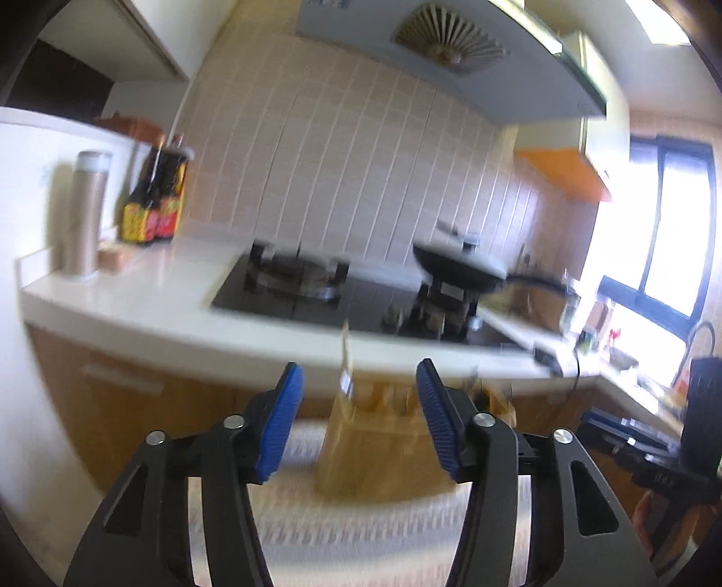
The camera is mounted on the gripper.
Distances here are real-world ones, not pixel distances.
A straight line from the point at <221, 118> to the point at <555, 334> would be 1.47 meters long.
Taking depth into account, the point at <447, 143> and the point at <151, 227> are 0.98 meters apart.
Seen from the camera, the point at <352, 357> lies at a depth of 0.36 meters.
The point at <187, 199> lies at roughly 0.70 meters from the camera.
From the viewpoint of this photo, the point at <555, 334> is 0.95 meters away.
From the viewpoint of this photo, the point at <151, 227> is 0.50 meters away.
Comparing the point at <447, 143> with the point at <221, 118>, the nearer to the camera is the point at <221, 118>.
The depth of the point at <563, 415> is 0.66 meters.
